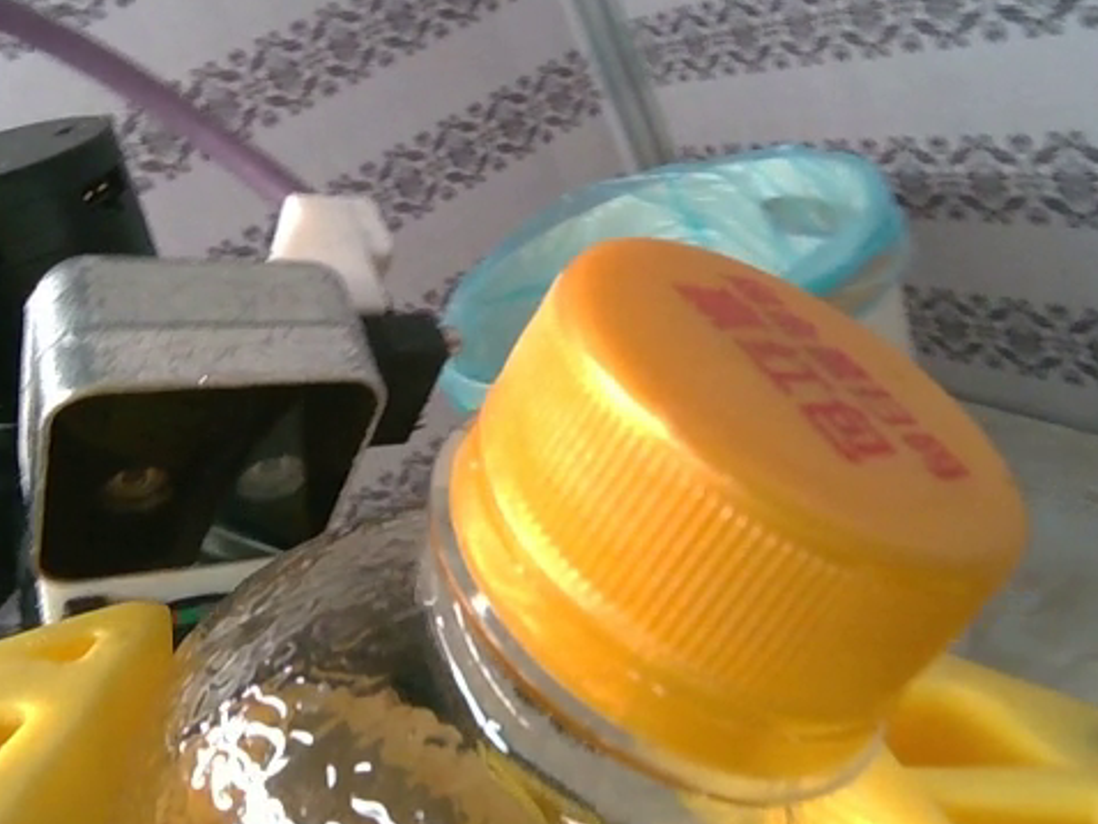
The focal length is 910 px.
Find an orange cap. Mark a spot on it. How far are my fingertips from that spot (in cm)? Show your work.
Where the fingertips would meet: at (437, 644), depth ≈ 9.3 cm
Orange cap: at (730, 516), depth ≈ 4.8 cm
Forward = object depth − fingertip depth = 4.8 − 9.3 = -4.5 cm
Right of the fingertips ≈ 1.5 cm
Down from the fingertips ≈ -2.4 cm
Total distance = √(forward² + right² + down²) = √((-4.5)² + 1.5² + (-2.4)²) = 5.3 cm
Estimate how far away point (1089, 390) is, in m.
0.651
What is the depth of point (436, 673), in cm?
6.0
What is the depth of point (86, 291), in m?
0.109
